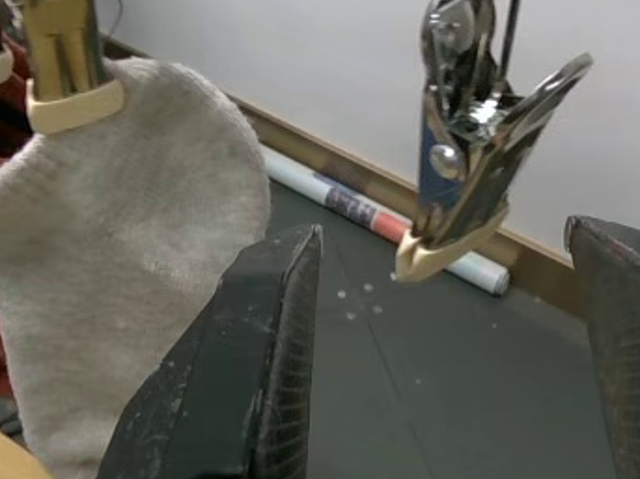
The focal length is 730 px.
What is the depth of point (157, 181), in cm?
21.8
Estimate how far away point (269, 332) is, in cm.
7.4
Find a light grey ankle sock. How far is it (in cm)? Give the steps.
Pixel: (107, 230)
Edge pixels: (3, 339), (266, 175)
Size in the image = sqrt((266 - 3)^2 + (339 - 175)^2) = 310 px
True size ≈ 9.5 cm
Distance = focal length * true size / size in the image = 730 * 9.5 / 310 = 22.4 cm
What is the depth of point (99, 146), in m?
0.20
